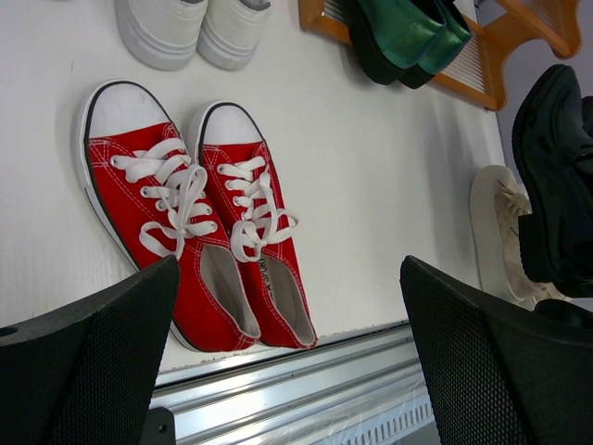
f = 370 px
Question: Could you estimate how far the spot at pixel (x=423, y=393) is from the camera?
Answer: 19.7 in

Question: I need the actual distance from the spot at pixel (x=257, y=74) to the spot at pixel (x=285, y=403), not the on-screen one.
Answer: 14.5 in

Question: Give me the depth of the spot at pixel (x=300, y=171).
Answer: 17.3 in

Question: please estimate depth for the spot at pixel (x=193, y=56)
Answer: 15.0 in

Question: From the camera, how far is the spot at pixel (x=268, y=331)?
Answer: 12.8 in

